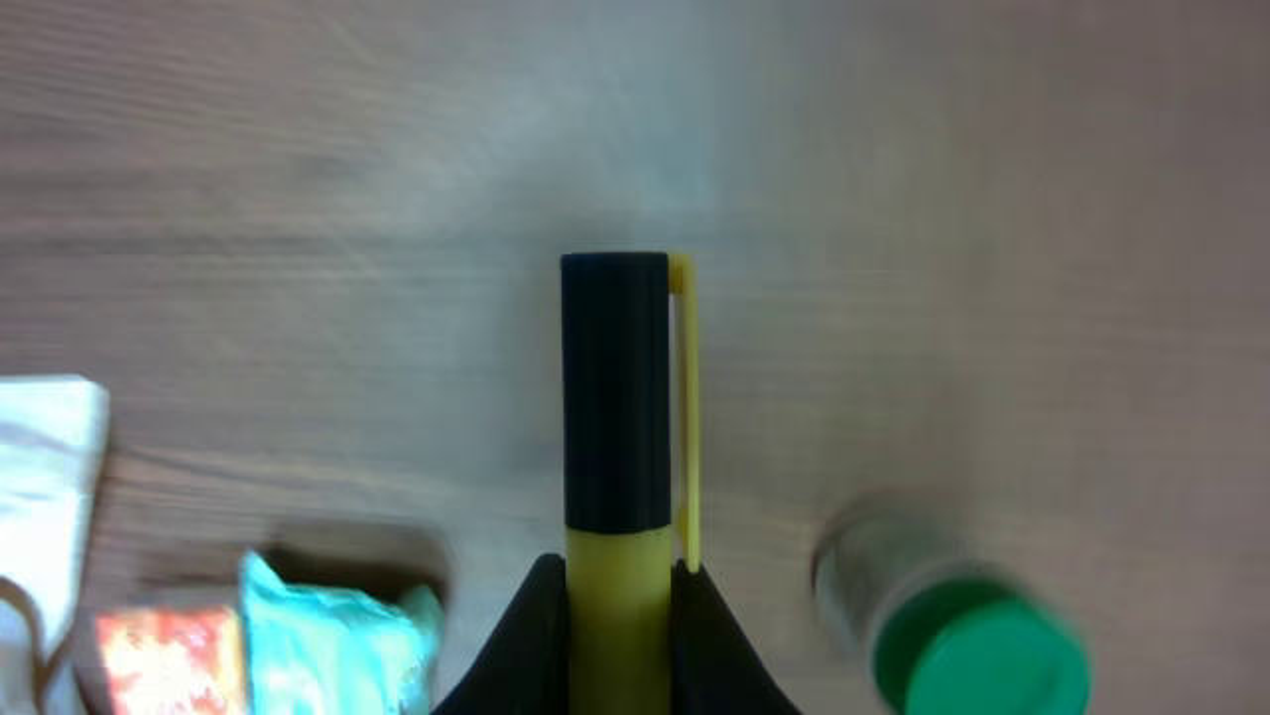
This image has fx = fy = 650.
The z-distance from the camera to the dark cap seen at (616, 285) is 8 centimeters.
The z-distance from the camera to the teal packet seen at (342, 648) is 24 centimeters.
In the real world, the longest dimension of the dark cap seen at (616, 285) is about 3 centimeters.
